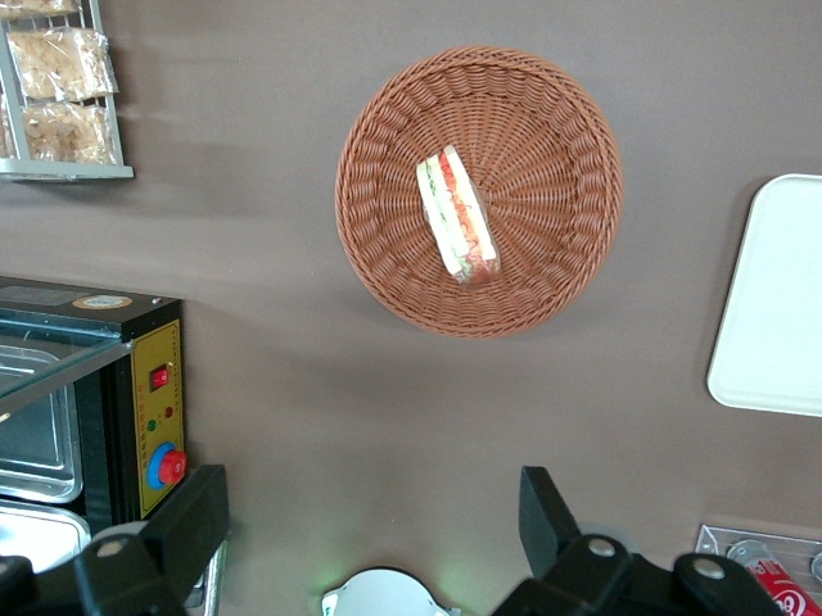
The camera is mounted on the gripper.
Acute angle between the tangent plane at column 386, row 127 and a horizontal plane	55 deg
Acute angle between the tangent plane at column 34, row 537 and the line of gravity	89 deg
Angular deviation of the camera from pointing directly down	16 deg
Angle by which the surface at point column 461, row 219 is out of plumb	48 deg
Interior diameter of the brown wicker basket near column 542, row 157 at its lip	275 mm
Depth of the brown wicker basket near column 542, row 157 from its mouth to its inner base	41 mm
